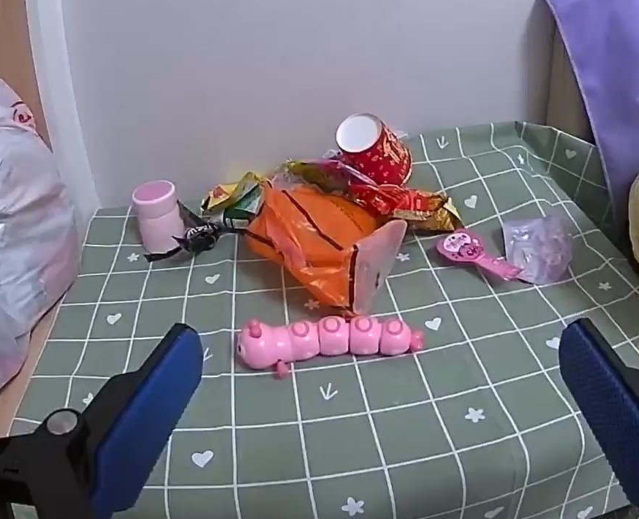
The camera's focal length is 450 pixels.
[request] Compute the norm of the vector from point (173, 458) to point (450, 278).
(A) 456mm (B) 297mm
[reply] (B) 297mm
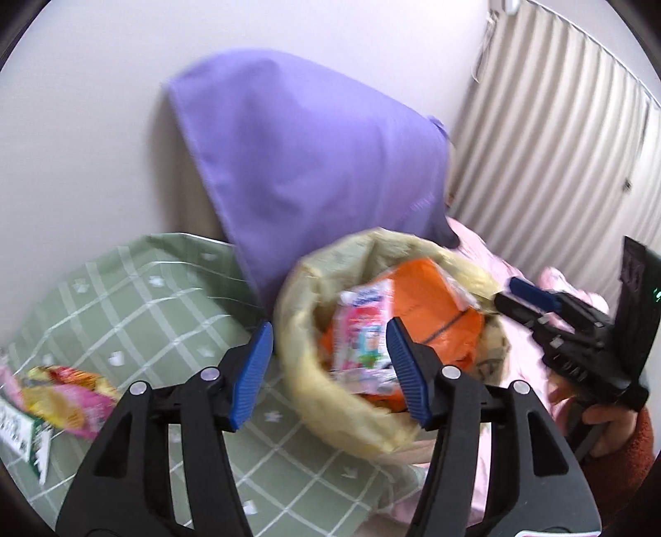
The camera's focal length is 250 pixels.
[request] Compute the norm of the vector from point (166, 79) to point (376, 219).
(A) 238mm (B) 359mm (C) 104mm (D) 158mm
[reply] (B) 359mm
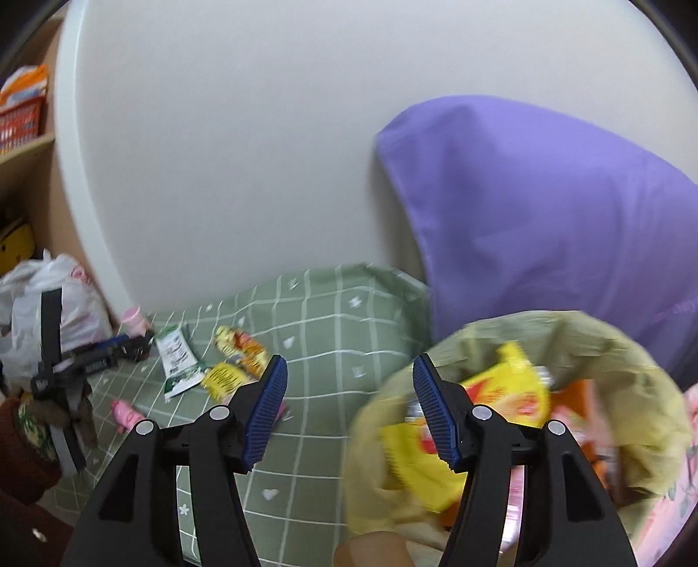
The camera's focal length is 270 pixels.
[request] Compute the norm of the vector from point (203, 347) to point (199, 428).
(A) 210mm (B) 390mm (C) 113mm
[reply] (B) 390mm
